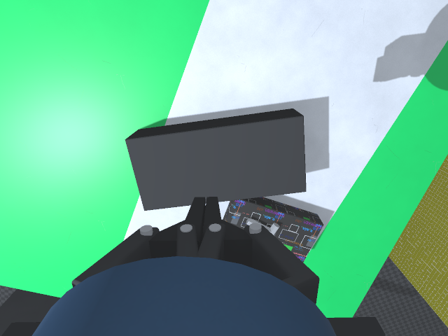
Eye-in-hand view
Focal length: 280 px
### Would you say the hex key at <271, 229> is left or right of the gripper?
right

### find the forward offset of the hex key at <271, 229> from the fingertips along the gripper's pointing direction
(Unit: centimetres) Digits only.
16.6

